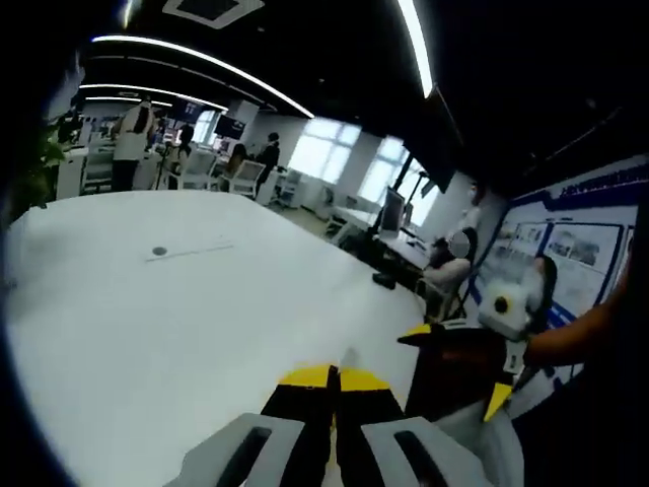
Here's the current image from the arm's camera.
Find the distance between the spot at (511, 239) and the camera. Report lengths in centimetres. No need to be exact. Around 240 centimetres.
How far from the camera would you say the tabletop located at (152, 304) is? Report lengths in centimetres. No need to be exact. Around 26 centimetres.
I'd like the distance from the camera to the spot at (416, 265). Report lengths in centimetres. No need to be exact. Around 86 centimetres.
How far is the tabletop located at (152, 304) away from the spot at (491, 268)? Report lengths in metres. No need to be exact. Around 3.71 metres.
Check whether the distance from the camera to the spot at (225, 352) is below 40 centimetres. Yes.
